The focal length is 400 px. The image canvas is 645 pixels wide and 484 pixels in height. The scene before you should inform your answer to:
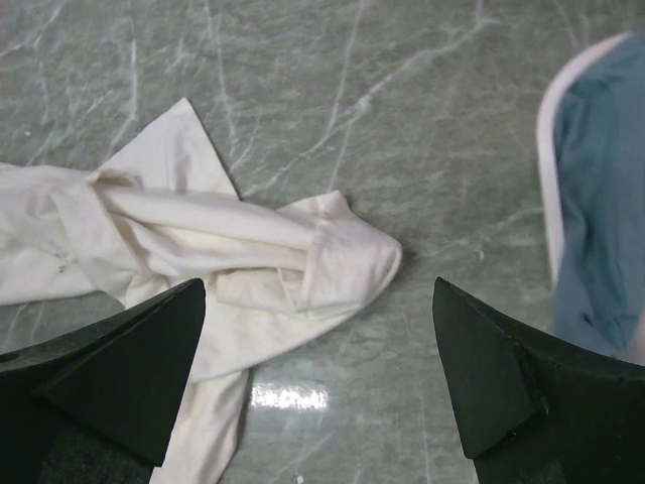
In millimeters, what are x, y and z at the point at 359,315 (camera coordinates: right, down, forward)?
(27, 70, 369)

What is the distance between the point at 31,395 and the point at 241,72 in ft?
1.38

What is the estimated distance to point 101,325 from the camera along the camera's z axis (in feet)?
0.33

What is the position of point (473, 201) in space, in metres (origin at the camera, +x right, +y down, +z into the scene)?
(0.130, -0.035, 0.361)

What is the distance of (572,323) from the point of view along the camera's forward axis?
243 millimetres

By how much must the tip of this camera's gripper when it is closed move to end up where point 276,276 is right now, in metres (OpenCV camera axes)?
(-0.043, 0.014, 0.205)

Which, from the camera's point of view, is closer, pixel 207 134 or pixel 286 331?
pixel 286 331

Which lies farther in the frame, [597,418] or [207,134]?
[207,134]

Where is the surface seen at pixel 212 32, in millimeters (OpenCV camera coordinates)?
(-133, -232, 441)

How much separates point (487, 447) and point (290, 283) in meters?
0.26

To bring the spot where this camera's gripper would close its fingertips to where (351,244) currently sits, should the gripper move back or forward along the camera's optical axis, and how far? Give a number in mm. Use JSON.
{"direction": "forward", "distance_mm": 182}

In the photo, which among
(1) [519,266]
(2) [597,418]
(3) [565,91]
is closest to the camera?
(2) [597,418]

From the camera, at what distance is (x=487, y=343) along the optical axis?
0.10 m

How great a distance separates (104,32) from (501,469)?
57.8 centimetres

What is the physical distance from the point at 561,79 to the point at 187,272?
13.39 inches

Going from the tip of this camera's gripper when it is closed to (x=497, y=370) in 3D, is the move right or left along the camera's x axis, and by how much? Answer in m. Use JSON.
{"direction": "right", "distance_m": 0.043}

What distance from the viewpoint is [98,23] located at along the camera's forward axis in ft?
1.56

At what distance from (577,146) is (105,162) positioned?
18.28 inches

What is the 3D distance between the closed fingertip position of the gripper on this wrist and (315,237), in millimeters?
190

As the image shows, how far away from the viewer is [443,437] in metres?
0.34

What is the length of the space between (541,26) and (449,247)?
0.23 meters

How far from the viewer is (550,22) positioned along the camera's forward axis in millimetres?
368

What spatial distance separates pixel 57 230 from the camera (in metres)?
0.39

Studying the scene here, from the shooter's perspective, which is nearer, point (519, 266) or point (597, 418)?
point (597, 418)

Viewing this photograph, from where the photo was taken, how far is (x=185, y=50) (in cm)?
44.5

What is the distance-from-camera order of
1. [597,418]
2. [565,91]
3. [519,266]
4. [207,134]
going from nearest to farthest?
[597,418], [565,91], [519,266], [207,134]

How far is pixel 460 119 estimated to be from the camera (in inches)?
14.69
